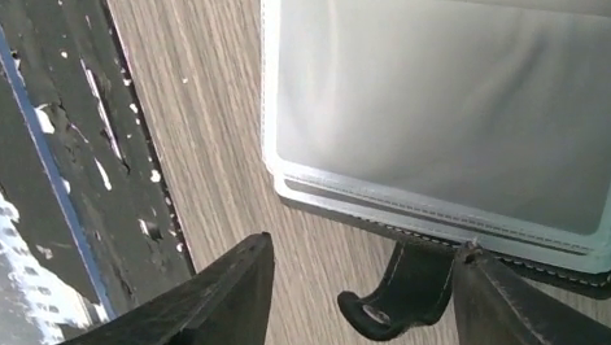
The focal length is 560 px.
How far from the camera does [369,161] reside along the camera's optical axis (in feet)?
0.470

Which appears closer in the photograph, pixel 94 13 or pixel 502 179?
pixel 502 179

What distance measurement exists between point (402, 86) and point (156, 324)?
0.076 meters

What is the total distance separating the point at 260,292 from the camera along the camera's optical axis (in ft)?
0.448

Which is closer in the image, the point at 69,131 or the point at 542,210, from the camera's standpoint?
the point at 542,210

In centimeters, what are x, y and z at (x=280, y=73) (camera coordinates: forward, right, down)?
(14.8, -0.6, -2.6)

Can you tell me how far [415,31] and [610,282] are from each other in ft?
0.259

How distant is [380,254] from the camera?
18.0cm

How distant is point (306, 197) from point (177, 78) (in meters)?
0.069

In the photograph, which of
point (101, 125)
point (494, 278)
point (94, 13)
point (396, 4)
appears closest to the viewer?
point (494, 278)

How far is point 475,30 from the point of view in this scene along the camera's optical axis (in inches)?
4.73

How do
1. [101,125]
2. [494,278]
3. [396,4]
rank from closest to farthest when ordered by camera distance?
1. [494,278]
2. [396,4]
3. [101,125]

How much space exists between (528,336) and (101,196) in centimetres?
20.3

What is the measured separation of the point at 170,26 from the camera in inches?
7.43

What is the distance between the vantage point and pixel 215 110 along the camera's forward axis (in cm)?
19.3

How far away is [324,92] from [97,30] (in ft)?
0.343

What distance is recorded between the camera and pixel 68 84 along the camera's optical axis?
0.227 m

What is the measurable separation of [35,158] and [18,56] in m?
0.045

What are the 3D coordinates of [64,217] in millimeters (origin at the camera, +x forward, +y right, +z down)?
(262, -106, 20)

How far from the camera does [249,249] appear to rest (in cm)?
13.6

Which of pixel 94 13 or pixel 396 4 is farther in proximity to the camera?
pixel 94 13

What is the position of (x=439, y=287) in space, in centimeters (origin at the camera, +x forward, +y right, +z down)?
(15.4, 3.8, 3.2)

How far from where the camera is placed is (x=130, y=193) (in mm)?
235
